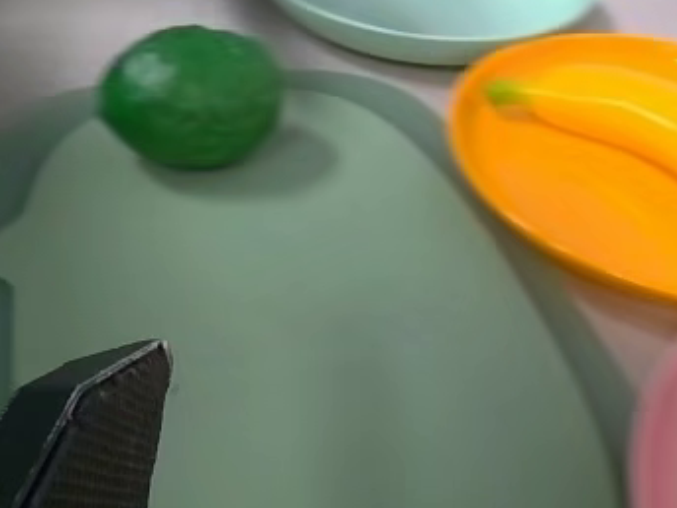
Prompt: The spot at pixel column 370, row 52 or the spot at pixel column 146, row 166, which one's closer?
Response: the spot at pixel column 146, row 166

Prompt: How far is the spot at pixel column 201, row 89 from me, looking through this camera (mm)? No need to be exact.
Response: 296 mm

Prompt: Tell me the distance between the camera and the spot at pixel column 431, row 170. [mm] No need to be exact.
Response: 333 mm

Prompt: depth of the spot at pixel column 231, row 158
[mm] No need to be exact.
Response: 312 mm

